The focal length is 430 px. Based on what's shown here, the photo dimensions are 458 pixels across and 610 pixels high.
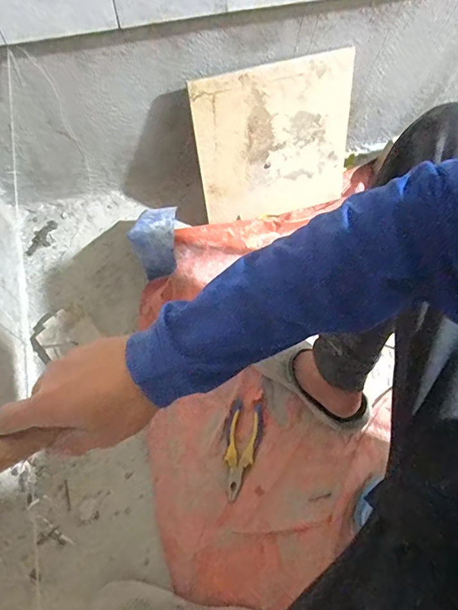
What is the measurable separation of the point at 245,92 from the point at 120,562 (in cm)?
79.1

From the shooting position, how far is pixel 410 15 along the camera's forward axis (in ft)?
2.334

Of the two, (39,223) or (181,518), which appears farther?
(39,223)

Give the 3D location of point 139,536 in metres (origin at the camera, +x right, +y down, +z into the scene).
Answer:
(-0.144, 0.372, 0.685)

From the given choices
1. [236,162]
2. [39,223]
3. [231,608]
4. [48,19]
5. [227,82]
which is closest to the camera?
[48,19]

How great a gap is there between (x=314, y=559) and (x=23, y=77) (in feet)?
2.729

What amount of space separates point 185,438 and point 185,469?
53 mm

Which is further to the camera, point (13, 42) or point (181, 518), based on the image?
point (181, 518)

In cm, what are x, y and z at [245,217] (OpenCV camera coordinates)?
(3.5, -18.0, 87.8)

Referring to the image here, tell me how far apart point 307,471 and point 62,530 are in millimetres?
407

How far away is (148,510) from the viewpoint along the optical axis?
2.292 feet

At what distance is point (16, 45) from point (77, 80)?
97 mm

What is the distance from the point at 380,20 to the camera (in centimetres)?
70.5

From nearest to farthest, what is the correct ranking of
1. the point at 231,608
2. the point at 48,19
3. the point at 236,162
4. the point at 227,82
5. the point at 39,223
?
the point at 48,19 → the point at 231,608 → the point at 227,82 → the point at 236,162 → the point at 39,223

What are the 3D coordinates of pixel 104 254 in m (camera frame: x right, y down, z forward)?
(-0.251, -0.103, 0.860)

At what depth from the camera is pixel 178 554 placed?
0.671 metres

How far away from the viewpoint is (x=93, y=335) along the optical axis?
784mm

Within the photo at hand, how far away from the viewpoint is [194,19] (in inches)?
24.43

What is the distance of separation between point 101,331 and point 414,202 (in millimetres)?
641

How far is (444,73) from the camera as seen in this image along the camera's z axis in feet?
2.841

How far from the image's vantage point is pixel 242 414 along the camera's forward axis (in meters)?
0.747

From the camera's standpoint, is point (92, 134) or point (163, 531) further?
point (92, 134)

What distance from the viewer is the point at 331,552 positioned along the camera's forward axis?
64.5cm
